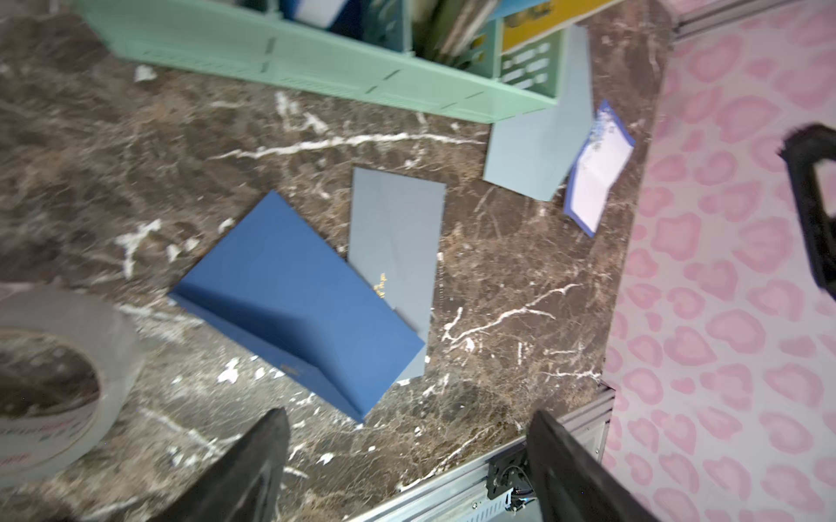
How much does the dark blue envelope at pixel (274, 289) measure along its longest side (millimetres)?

220 mm

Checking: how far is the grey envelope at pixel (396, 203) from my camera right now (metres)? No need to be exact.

0.30 m

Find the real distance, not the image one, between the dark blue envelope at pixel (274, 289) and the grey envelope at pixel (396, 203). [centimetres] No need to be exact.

14 cm

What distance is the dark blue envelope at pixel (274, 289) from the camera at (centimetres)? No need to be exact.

26 cm

